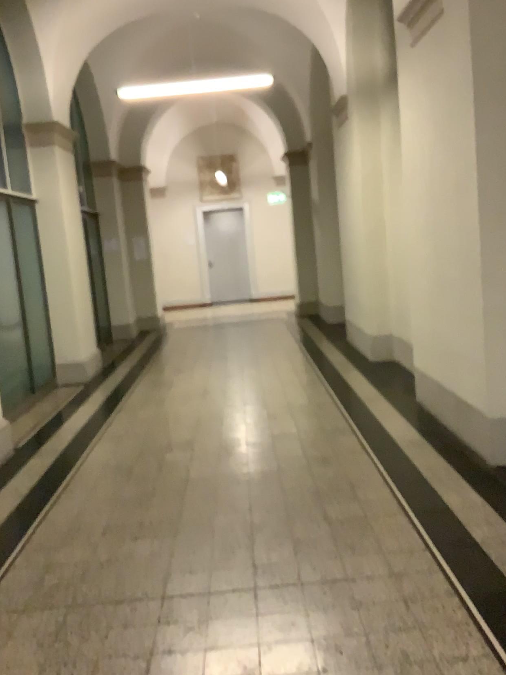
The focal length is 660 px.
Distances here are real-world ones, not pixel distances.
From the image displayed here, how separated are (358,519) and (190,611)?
1.09m

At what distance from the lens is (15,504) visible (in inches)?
161

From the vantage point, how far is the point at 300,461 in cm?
441

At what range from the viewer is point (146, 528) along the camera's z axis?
358cm

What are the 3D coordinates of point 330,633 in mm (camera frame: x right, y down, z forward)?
(292, 1109, 2519)

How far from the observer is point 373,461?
4295mm

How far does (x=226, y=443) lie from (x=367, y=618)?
2439 millimetres

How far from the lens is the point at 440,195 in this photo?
445 centimetres

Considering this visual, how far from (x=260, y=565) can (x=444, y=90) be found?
121 inches

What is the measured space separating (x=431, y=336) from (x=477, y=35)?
212 cm

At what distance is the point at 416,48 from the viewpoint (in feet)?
15.3

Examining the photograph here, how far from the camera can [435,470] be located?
403 cm

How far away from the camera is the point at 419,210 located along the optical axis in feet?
16.3

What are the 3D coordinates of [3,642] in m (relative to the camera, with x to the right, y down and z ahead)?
(-0.99, 1.20, 2.64)

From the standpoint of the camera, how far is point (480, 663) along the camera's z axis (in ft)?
7.45

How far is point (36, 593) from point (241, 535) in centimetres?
101

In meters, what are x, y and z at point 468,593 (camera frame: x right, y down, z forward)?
(0.86, 1.02, 2.68)

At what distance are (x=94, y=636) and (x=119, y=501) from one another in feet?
4.55
